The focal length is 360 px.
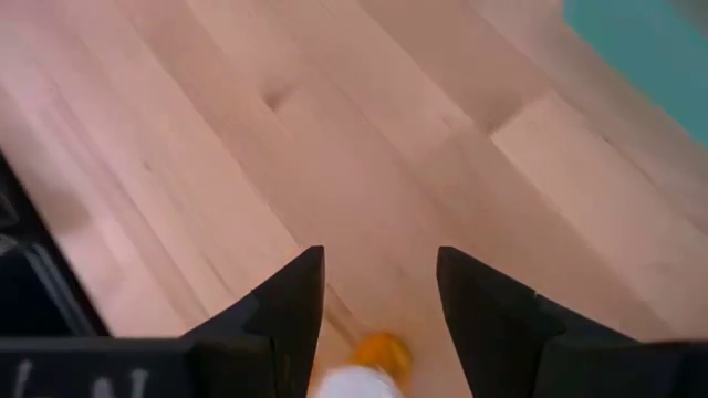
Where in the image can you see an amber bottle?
(371,365)

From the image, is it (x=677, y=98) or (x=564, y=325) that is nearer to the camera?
(x=564, y=325)

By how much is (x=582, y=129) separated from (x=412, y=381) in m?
0.17

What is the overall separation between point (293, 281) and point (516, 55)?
198 mm

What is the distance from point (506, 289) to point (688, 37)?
208 mm

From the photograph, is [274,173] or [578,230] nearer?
[578,230]

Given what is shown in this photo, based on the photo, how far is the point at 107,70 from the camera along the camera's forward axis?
30.8 cm

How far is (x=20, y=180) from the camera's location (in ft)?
1.10

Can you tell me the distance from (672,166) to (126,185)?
0.37 meters

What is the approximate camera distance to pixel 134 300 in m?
0.29

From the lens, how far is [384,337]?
21.7 centimetres

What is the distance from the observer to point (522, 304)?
0.07 metres

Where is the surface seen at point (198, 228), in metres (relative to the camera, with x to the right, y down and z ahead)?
(-0.117, 0.021, 0.268)

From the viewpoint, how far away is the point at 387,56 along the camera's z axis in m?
0.23

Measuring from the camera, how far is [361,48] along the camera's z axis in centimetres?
23.8

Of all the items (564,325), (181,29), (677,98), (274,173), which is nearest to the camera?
(564,325)

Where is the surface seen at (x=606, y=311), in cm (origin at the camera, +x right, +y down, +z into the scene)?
(13.3, 5.9, 18.7)

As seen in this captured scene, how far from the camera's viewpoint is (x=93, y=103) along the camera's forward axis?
1.020 ft
